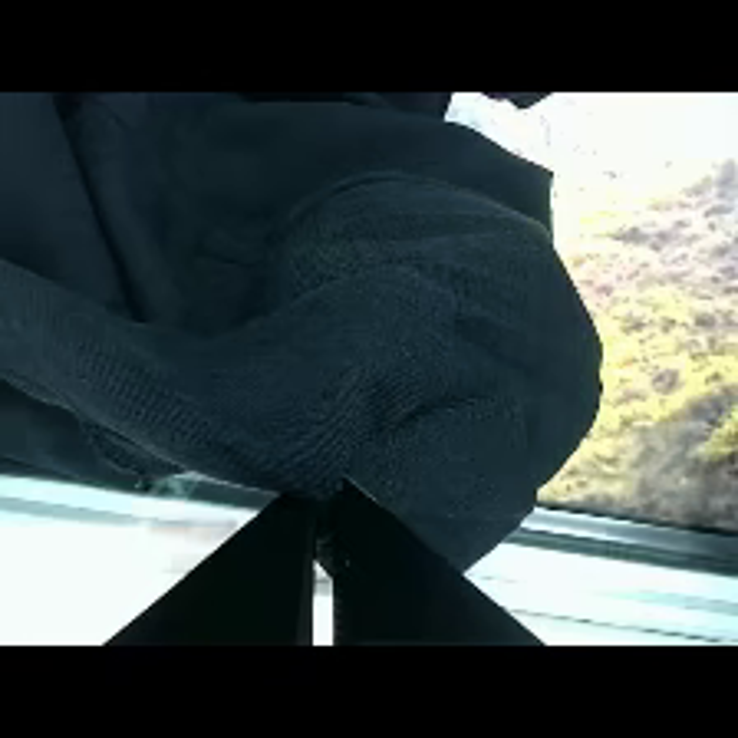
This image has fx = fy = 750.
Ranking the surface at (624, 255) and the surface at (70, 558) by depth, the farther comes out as the surface at (70, 558).
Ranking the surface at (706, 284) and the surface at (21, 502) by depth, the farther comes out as the surface at (21, 502).
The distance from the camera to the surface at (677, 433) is 42.1 cm.
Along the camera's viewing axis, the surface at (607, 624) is 44.0 cm out.
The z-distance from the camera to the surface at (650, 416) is 42.1 cm.
